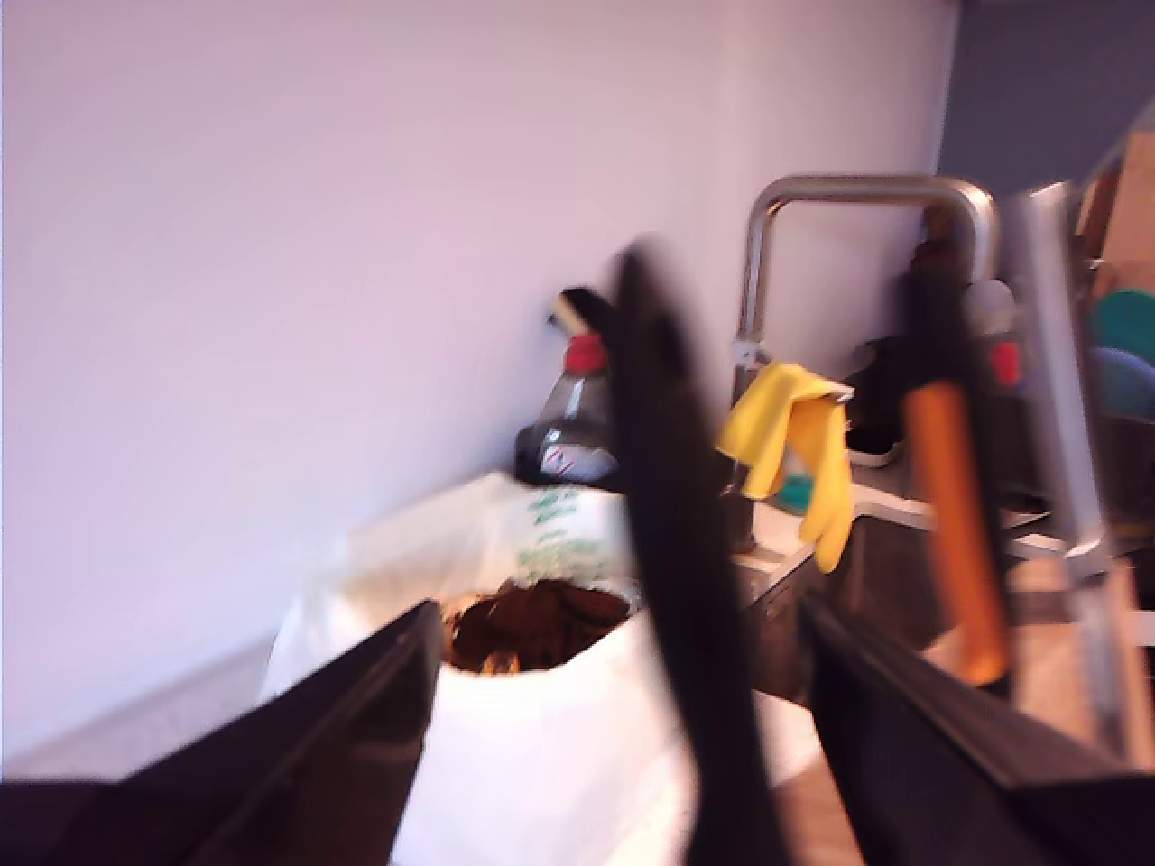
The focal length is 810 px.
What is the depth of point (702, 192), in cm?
85.9
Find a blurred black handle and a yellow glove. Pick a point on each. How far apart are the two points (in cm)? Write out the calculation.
Blurred black handle: pixel (677, 598), depth: about 13.8 cm
Yellow glove: pixel (794, 442), depth: about 75.8 cm
Difference across the image: about 17.2 cm
Depth difference = 75.8 - 13.8 = 62.0 cm
Straight-line distance = sqrt(difference across the image^2 + depth difference^2) = sqrt(17.2^2 + 62.0^2) = 64.3 cm
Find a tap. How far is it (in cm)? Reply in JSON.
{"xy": [849, 188], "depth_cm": 71.6}
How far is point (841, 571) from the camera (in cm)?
107.6
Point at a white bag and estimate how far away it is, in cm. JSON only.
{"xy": [526, 724], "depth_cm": 38.0}
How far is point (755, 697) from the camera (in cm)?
13.8
